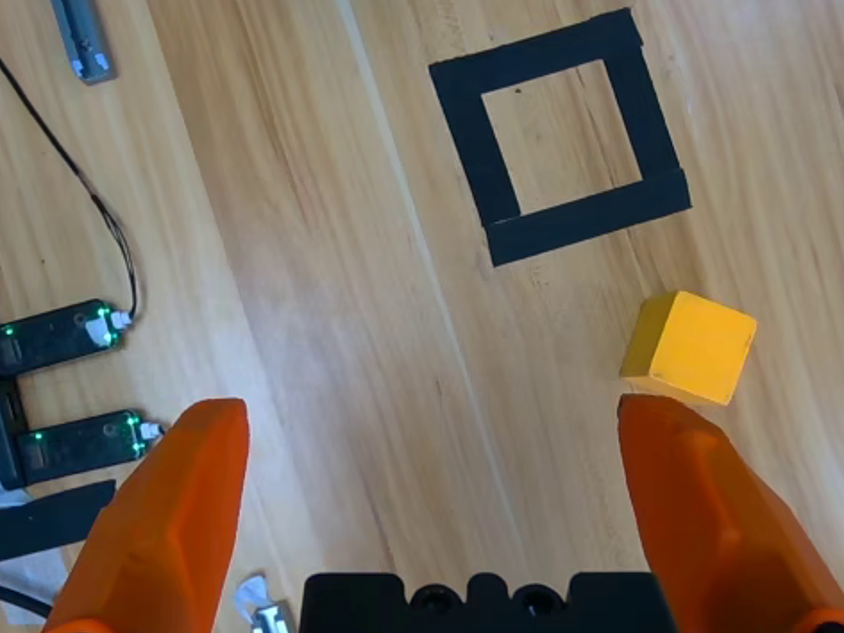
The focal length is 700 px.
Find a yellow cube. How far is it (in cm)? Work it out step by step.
Pixel: (692, 346)
Opposite edges: (635, 328), (743, 366)
Span in pixels = √((743 - 635)² + (366 - 328)²) = 114 px
Real span ≈ 5.0 cm
Distance from the camera = focal length · real span / span in pixels = 700 · 5.0 / 114 = 30.7 cm
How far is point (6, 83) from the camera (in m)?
0.324
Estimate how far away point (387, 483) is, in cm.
33.3
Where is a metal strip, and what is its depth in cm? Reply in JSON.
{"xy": [77, 11], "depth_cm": 31.4}
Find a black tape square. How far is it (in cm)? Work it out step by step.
Pixel: (478, 152)
Opposite edges: (531, 35), (591, 238)
Span in pixels = √((591 - 531)² + (238 - 35)²) = 212 px
Real span ≈ 10.2 cm
Distance from the camera = focal length · real span / span in pixels = 700 · 10.2 / 212 = 33.7 cm
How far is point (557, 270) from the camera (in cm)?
33.7
